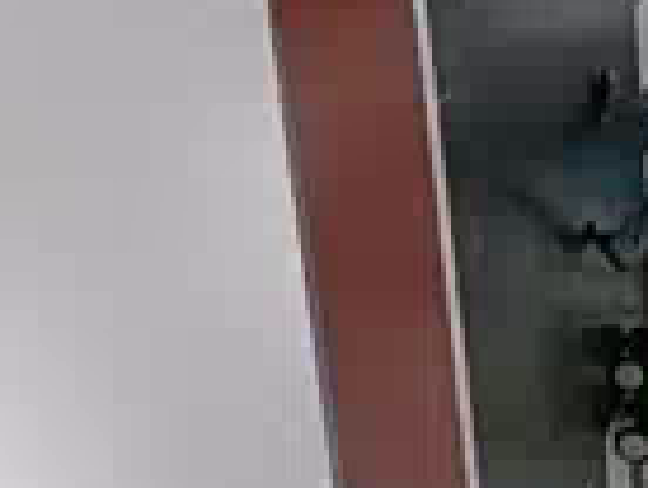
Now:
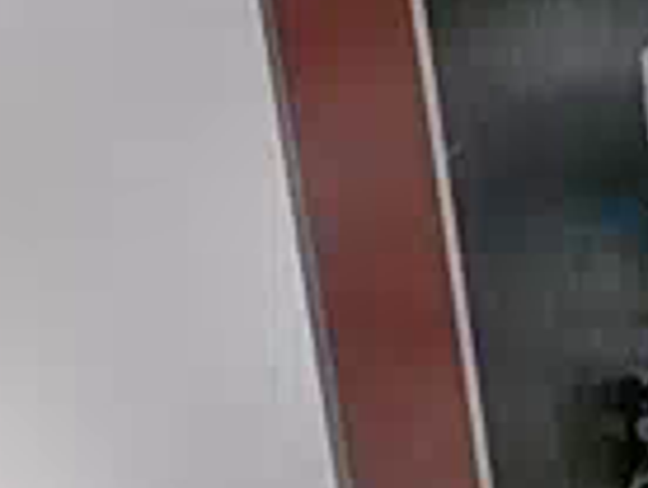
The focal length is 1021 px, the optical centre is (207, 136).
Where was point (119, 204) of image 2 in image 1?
[111, 122]
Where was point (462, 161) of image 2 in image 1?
[453, 108]
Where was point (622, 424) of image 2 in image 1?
[602, 371]
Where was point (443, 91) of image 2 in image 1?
[436, 37]
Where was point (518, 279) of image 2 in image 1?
[505, 226]
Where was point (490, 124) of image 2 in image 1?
[482, 71]
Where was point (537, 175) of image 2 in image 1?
[527, 124]
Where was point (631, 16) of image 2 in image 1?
out of view
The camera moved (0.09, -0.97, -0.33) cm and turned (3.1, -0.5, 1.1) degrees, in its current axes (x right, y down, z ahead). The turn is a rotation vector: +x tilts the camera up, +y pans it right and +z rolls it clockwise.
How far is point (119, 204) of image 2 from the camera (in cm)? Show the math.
Match in image 1: (111, 122)
Lens distortion: small
Without the rotation = (111, 122) rotated by (-3.1, 0.5, -1.1) degrees = (120, 179)
Disparity in y = 179 - 204 = -25 px
Pixels from centre = 179 - 136 = 43 px
Depth = (focal length × move down - pixels from centre × move ahead) / disparity = (1021 × (-0.97) - 43 × (-0.33)) / (-25) = (-990.37 - (-14.19)) / (-25) = -976.18 / (-25) = 39.0 cm
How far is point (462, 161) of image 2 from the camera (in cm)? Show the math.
Match in image 1: (453, 108)
Lens distortion: small
Without the rotation = (453, 108) rotated by (-3.1, 0.5, -1.1) degrees = (462, 158)
Disparity in y = 158 - 161 = -3 px, too small to triangulate
Depth ≈ 331.1 cm
